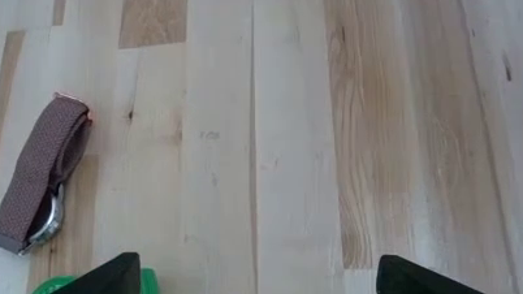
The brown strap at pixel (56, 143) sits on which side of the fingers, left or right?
Left
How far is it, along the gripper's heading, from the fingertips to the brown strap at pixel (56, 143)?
139 mm
